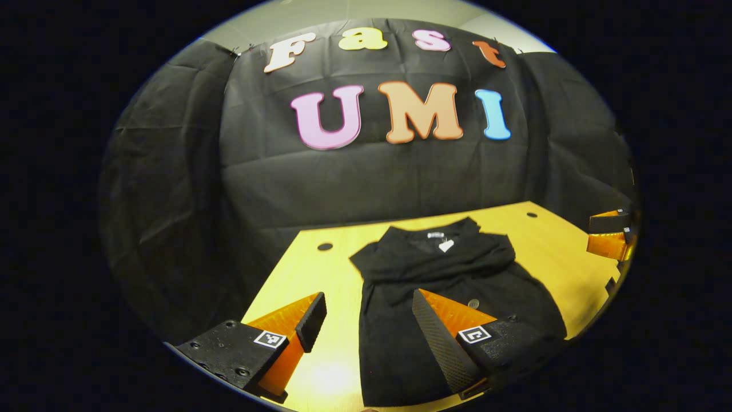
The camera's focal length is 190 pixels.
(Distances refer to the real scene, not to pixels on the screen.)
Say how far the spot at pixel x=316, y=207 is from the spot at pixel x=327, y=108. approx. 47.3 centimeters
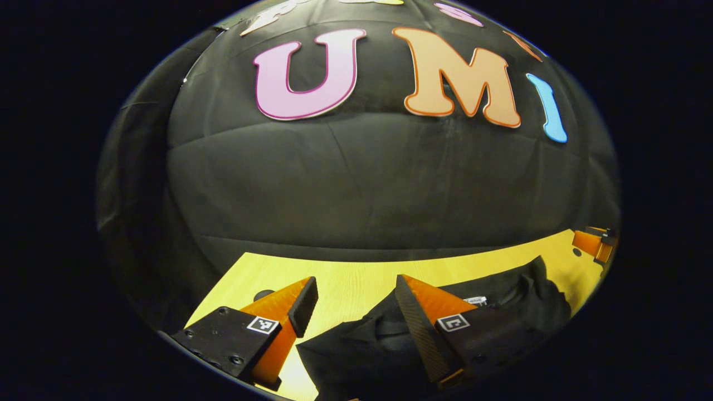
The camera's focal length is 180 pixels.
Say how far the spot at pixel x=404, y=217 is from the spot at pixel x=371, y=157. approx. 16.4 centimeters
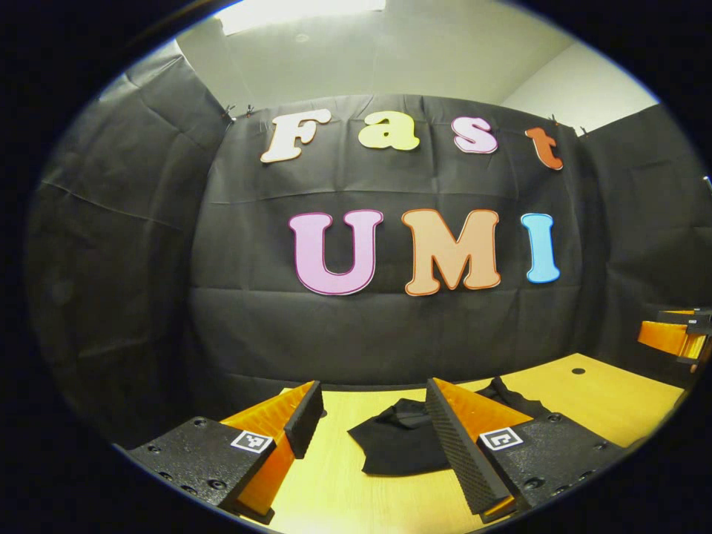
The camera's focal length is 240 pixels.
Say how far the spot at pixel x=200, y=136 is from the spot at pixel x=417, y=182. approx. 90.5 centimeters
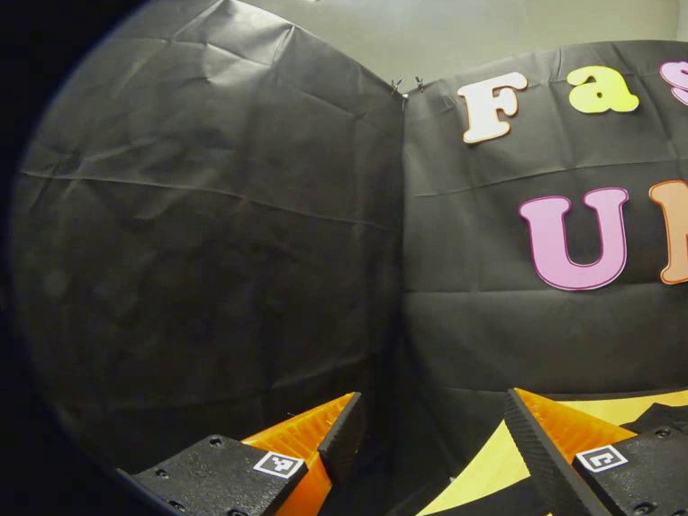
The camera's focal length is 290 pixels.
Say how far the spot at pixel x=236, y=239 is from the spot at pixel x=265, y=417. approx. 36.8 centimeters
